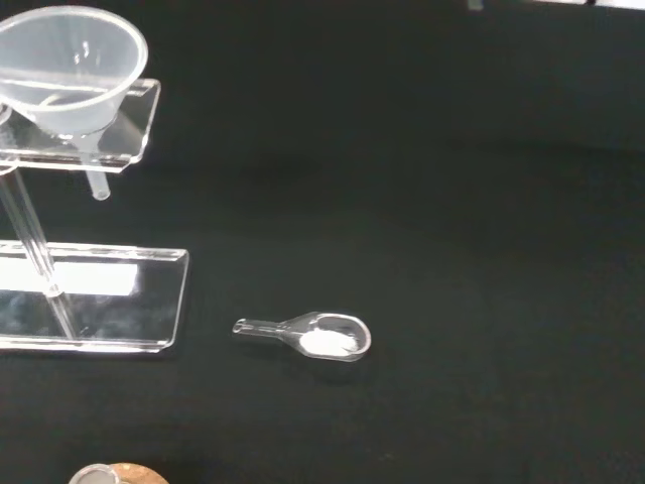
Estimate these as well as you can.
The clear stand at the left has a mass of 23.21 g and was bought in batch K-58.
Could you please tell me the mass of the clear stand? 23.21 g
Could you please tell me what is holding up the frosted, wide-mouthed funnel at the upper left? It is resting in the upper shelf of a clear, transparent stand.
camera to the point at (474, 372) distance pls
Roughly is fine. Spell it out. four hundred eighty-eight millimetres
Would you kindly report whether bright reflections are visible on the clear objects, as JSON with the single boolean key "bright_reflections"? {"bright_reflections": true}
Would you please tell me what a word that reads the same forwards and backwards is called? A word that reads the same in both directions is called a palindrome.
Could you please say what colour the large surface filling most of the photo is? The surface is black or very dark grey.
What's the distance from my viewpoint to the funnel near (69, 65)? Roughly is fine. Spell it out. three hundred fifty-eight millimetres
